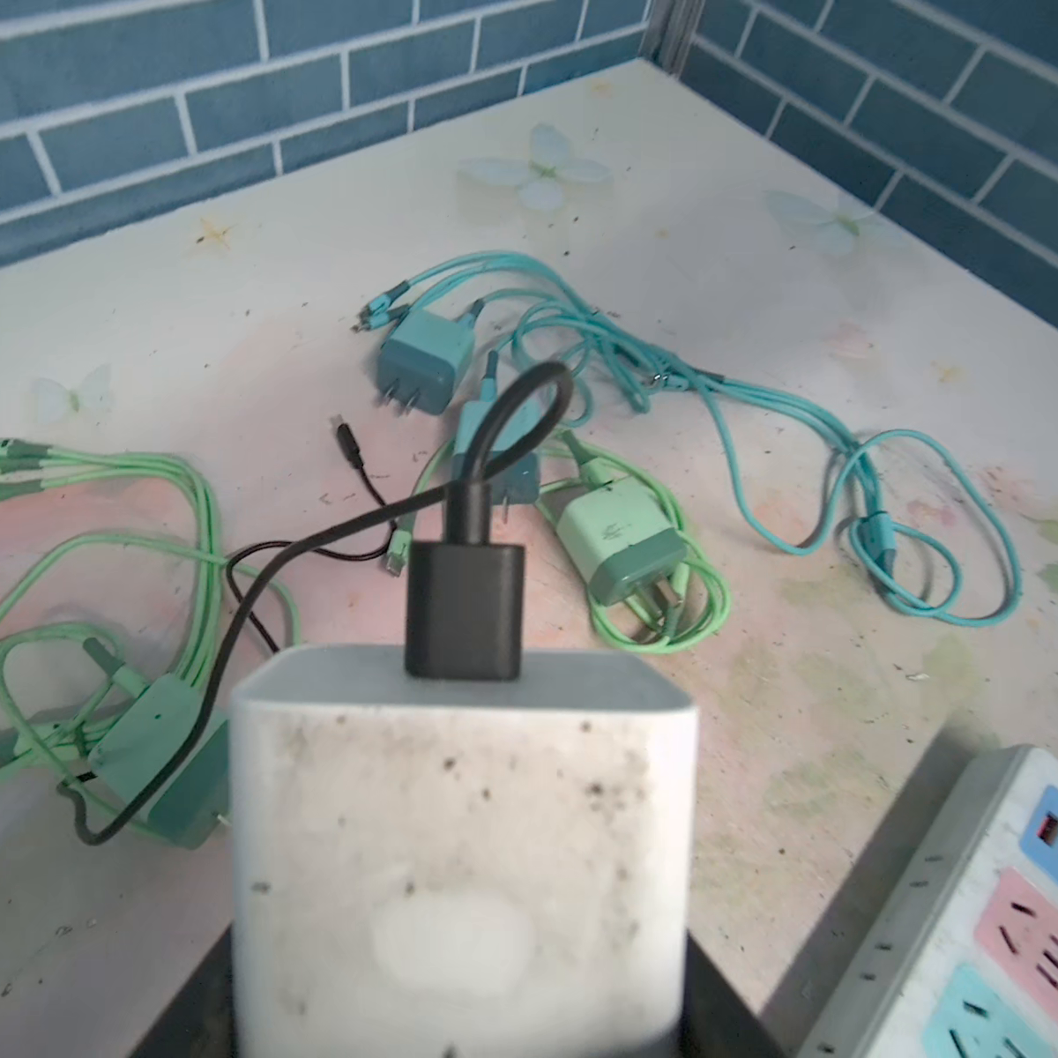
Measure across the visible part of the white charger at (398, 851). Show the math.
Real size ≈ 5.0 cm
Edge pixels: (234, 851), (690, 851)
Size in the image = 690 - 234 = 456 px
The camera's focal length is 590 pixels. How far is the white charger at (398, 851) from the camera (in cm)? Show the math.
Distance = focal length · real size / size in the image = 590 · 5.0 / 456 = 6.5 cm
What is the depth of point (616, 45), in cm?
57.6
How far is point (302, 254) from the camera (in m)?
0.39
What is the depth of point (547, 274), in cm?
38.7
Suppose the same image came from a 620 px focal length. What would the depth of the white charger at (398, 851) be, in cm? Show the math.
Distance = focal length · real size / size in the image = 620 · 5.0 / 456 = 6.8 cm
